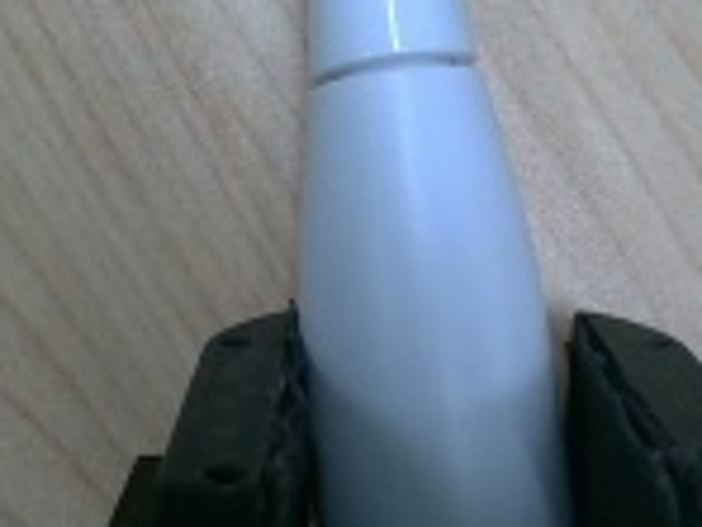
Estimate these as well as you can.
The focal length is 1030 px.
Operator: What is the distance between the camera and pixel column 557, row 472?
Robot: 8.8 centimeters.
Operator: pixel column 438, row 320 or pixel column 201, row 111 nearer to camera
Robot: Pixel column 438, row 320.
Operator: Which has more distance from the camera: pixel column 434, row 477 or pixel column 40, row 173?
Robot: Pixel column 40, row 173.
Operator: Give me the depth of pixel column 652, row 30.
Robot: 11.2 centimeters.
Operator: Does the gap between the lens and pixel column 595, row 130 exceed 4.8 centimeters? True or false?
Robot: True.
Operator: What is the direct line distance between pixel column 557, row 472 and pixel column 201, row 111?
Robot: 5.3 centimeters.
